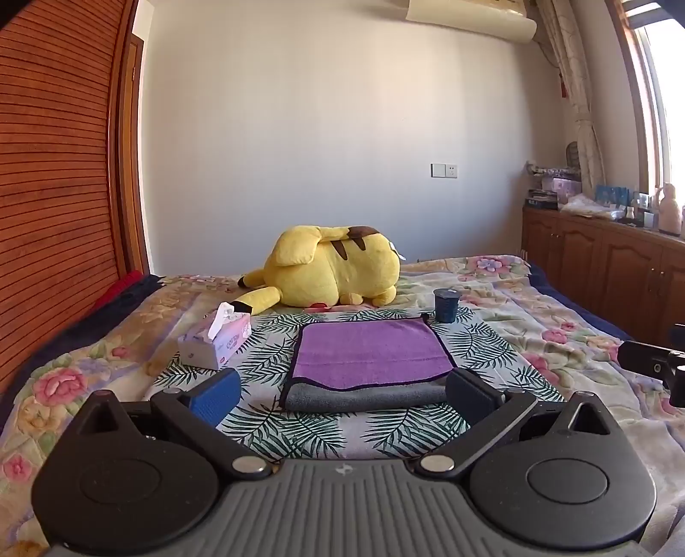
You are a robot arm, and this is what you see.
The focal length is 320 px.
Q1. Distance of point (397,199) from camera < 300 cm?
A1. Yes.

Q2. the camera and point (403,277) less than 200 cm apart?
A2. Yes.

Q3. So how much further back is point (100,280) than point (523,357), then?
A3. 17.7 cm.

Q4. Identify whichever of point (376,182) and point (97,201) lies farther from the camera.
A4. Point (376,182).

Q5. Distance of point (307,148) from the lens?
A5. 166.5 cm.

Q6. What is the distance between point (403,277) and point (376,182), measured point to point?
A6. 88.6 cm.

